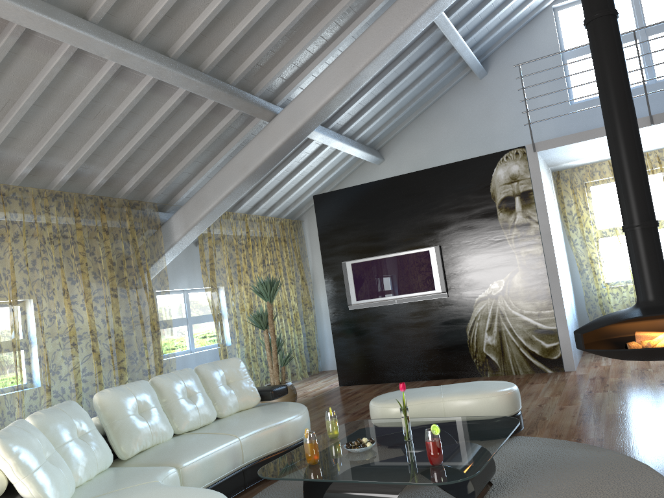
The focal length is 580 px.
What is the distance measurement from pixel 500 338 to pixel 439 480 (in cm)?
451

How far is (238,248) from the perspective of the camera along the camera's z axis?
48.3ft

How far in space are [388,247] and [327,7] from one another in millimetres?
3024

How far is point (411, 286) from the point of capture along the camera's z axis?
7.19m

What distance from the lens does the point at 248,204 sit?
8.50 meters

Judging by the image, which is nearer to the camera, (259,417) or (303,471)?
(303,471)

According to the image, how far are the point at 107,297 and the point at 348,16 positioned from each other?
20.8 ft

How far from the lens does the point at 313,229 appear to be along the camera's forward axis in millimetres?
9794

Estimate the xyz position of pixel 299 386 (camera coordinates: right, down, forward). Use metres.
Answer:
(-0.46, 1.96, 8.17)

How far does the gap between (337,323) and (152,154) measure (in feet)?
10.6

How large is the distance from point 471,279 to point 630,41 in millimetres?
4048

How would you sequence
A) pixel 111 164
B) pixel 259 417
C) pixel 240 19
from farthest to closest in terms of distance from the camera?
pixel 111 164 → pixel 240 19 → pixel 259 417

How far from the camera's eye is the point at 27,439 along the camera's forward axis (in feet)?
8.42

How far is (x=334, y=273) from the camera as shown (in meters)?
7.73

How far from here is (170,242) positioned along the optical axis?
694 centimetres

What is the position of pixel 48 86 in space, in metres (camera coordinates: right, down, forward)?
(-2.28, -1.31, 4.63)

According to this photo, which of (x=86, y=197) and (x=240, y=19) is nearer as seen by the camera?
(x=240, y=19)

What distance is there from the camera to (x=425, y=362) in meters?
7.14

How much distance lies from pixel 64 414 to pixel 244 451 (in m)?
1.13

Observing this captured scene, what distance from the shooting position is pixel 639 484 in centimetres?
289

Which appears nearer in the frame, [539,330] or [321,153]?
[539,330]

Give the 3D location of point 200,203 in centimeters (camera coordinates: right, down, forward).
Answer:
(-155, -54, 675)

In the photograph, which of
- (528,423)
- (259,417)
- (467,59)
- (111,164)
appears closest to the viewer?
(259,417)
